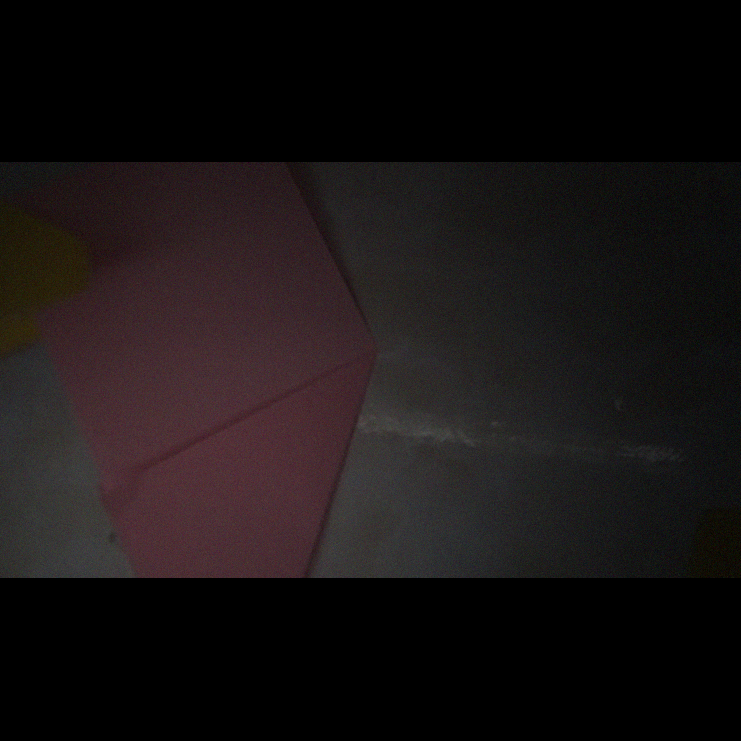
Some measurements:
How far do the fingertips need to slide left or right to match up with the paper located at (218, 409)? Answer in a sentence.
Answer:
To be in line with the paper located at (218, 409), the fingertips should slide 3.9 cm left.
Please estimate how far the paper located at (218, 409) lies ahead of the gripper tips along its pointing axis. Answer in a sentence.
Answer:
Measured along the approach axis, the fingertips are short of the paper located at (218, 409) by 12.4 cm.
